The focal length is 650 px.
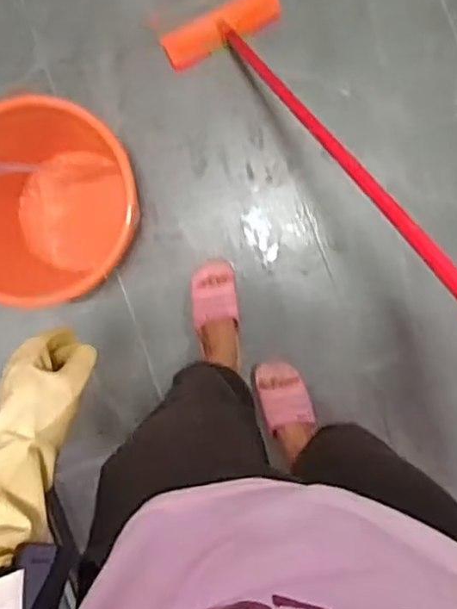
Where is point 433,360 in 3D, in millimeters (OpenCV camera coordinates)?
(401, 103, 1317)

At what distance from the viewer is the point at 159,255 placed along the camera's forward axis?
1299 mm

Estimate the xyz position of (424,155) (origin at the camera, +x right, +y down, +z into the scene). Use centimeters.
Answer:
(39.8, -30.5, 130.3)

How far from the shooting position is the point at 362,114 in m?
1.30

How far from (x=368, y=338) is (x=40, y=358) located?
0.91m

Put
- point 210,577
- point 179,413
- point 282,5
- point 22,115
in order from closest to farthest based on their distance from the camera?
point 210,577 → point 179,413 → point 22,115 → point 282,5

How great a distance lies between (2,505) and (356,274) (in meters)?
0.99

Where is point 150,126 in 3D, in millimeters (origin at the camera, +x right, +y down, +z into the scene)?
(-158, -362, 1272)

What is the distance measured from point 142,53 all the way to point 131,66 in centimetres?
3.5

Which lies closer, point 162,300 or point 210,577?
point 210,577

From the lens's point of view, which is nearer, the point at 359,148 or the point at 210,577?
the point at 210,577

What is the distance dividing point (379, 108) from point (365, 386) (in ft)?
1.83

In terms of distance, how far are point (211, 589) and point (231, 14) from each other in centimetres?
111.1

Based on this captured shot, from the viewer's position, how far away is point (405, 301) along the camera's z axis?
4.317 feet

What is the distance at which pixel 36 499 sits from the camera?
474 mm

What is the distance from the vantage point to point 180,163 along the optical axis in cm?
127.1

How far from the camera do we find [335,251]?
1.32 m

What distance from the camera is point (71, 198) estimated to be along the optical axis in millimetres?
1275

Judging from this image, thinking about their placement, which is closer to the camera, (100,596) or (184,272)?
(100,596)

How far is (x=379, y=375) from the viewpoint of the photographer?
1.34 m

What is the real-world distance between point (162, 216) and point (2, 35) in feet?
1.72

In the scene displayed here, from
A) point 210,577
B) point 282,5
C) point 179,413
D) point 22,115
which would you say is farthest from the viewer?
point 282,5

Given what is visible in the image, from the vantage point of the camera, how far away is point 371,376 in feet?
4.39
